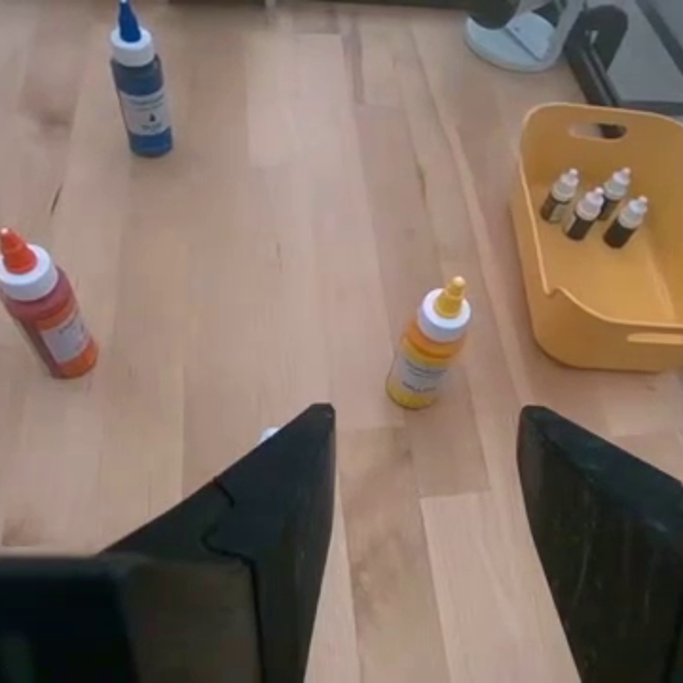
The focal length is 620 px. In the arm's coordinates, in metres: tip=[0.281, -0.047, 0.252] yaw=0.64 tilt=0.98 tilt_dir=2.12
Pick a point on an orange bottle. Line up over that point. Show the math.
Orange bottle: at (35, 285)
Going straight down, the gripper lands at: (324, 659)
Error right in the picture ≈ -0.163 m
Error up in the picture ≈ 0.155 m
Picture right, in the arm's axes = (cos(yaw), sin(yaw)) = (cos(0.64), sin(0.64)) = (0.802, 0.597)
Picture up, in the arm's axes = (-sin(yaw), cos(yaw)) = (-0.597, 0.802)
Move = error right × picture right + error up × picture up = -0.163 × (0.802, 0.597) + 0.155 × (-0.597, 0.802) = (-0.223, 0.027) m
New position = tip + move = (0.281, -0.047) + (-0.223, 0.027) = (0.058, -0.020) m
Length of the move = √((-0.223)² + 0.027²) = 0.225 m
Lined up before moving (within 0.02 m)? 0.225 ≥ 0.02, so no
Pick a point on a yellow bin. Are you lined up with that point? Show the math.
Yellow bin: at (642, 304)
Going straight down, the gripper lands at: (324, 659)
Error right in the picture ≈ 0.235 m
Error up in the picture ≈ 0.250 m
Picture right, in the arm's axes = (cos(yaw), sin(yaw)) = (cos(0.64), sin(0.64)) = (0.802, 0.597)
Picture up, in the arm's axes = (-sin(yaw), cos(yaw)) = (-0.597, 0.802)
Move = error right × picture right + error up × picture up = 0.235 × (0.802, 0.597) + 0.250 × (-0.597, 0.802) = (0.039, 0.341) m
New position = tip + move = (0.281, -0.047) + (0.039, 0.341) = (0.320, 0.294) m
Length of the move = √(0.039² + 0.341²) = 0.343 m
Lined up (within 0.02 m)? 0.343 ≥ 0.02, so no
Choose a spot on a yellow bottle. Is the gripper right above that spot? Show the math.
Yellow bottle: at (431, 344)
Going straight down, the gripper lands at: (324, 659)
Error right in the picture ≈ 0.046 m
Error up in the picture ≈ 0.148 m
Picture right, in the arm's axes = (cos(yaw), sin(yaw)) = (cos(0.64), sin(0.64)) = (0.802, 0.597)
Picture up, in the arm's axes = (-sin(yaw), cos(yaw)) = (-0.597, 0.802)
Move = error right × picture right + error up × picture up = 0.046 × (0.802, 0.597) + 0.148 × (-0.597, 0.802) = (-0.051, 0.146) m
New position = tip + move = (0.281, -0.047) + (-0.051, 0.146) = (0.230, 0.099) m
Length of the move = √((-0.051)² + 0.146²) = 0.155 m
Lined up (within 0.02 m)? 0.155 ≥ 0.02, so no
